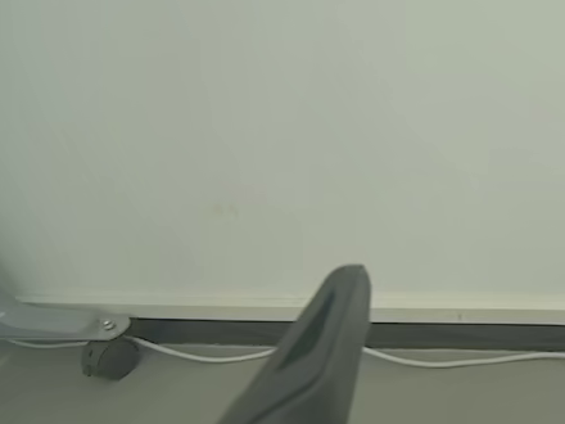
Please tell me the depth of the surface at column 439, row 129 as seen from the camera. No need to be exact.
24 in
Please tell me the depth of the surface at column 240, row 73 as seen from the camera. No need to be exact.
27 in
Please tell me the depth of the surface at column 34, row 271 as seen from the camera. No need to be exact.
39 in
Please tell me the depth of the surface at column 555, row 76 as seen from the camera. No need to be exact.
21 in
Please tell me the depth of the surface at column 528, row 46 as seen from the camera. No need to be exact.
21 in
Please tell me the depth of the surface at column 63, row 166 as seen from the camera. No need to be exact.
34 in
